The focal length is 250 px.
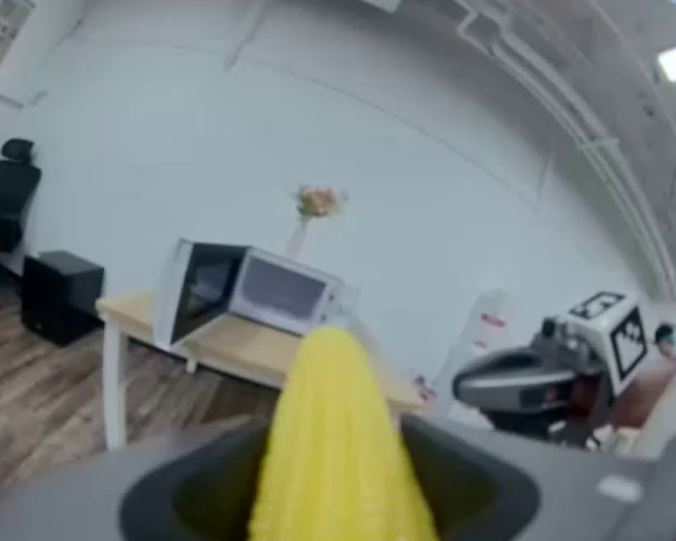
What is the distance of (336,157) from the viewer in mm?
1542

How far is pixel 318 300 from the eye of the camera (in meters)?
0.861

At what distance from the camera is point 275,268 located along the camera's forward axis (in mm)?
826

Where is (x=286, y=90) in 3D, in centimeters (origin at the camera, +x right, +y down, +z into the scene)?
(-32.5, -118.8, 144.6)

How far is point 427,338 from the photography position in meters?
1.761

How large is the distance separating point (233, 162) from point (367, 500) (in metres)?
1.680

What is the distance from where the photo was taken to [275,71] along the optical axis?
1419mm

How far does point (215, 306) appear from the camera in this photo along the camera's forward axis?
2.251 ft

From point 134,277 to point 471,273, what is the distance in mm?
2385

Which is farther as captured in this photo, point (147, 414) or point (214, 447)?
point (147, 414)

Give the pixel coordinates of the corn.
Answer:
[344,515]

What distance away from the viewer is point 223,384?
4.680ft

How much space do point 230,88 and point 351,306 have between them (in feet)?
5.246

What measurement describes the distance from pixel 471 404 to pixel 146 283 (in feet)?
5.889

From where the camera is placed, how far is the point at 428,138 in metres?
1.652

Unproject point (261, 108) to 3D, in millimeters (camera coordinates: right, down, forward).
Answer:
(-474, -1044, 1426)

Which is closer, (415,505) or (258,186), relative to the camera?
(415,505)

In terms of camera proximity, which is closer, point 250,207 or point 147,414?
point 147,414
